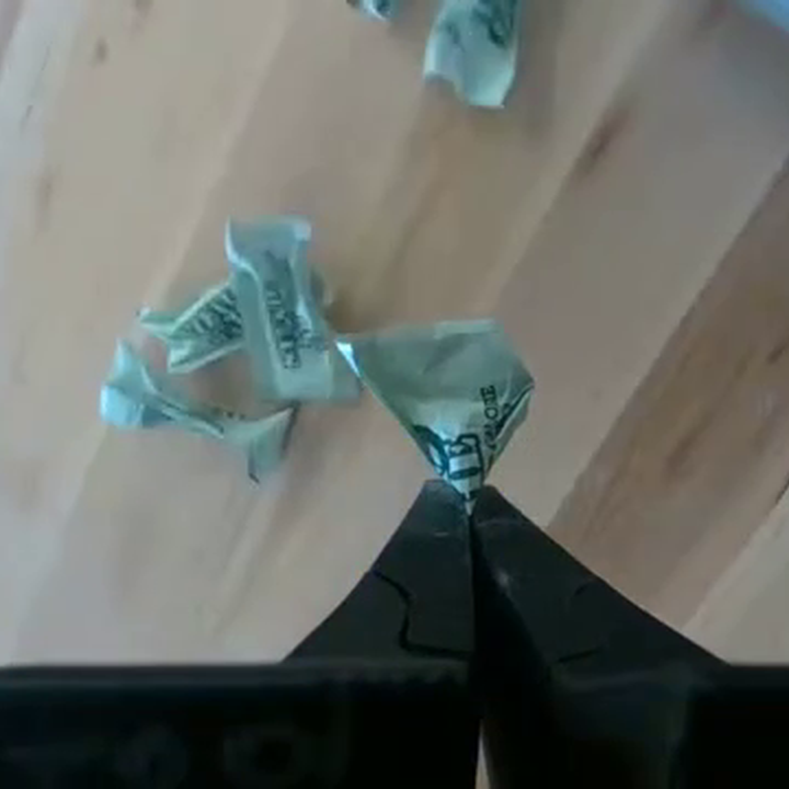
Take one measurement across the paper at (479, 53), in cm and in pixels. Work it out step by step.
True span ≈ 2.3 cm
Endpoints: (426, 53), (516, 53)
Span in pixels = 516 - 426 = 90 px
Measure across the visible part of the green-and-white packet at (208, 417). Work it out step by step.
True span ≈ 5.4 cm
Endpoints: (109, 380), (283, 446)
Span in pixels = √((283 - 109)² + (446 - 380)²) = 186 px
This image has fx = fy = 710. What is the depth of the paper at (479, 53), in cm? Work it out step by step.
Distance = focal length · true span / span in pixels = 710 · 2.3 / 90 = 18.1 cm
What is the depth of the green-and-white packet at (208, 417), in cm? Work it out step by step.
Distance = focal length · true span / span in pixels = 710 · 5.4 / 186 = 20.6 cm
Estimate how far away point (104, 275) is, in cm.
22.6
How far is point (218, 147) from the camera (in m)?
0.210
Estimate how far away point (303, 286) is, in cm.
18.5
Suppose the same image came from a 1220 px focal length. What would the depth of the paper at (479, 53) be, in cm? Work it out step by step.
Distance = focal length · true span / span in pixels = 1220 · 2.3 / 90 = 31.2 cm
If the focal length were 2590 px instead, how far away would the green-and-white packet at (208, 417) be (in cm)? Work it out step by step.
Distance = focal length · true span / span in pixels = 2590 · 5.4 / 186 = 75.2 cm
